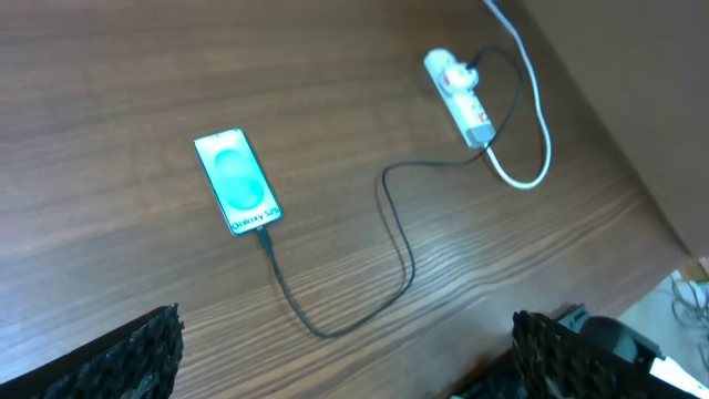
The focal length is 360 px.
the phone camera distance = 48 centimeters
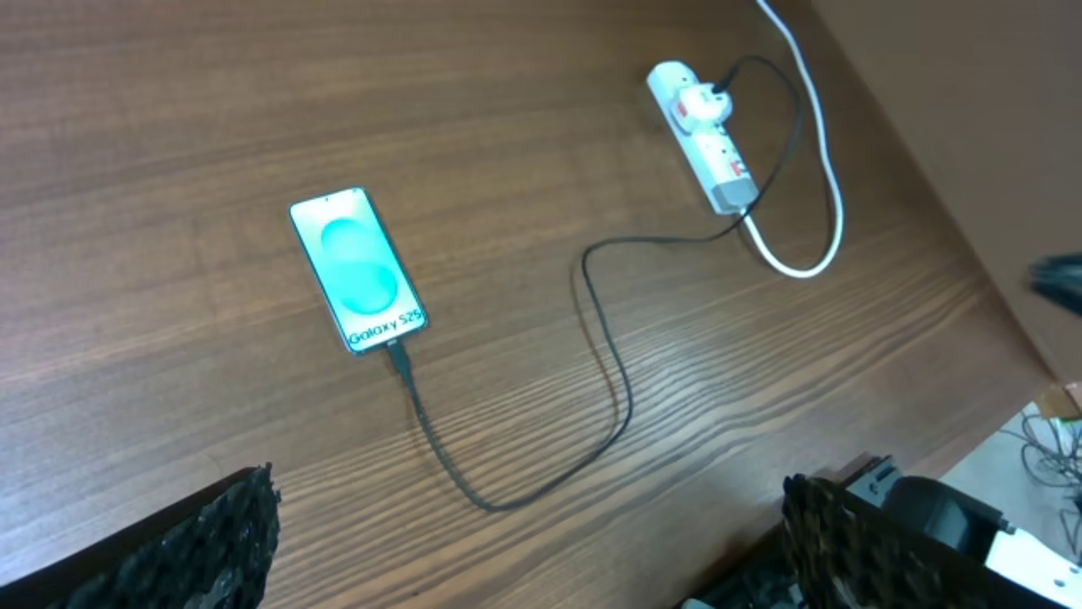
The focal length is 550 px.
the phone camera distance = 46 centimeters
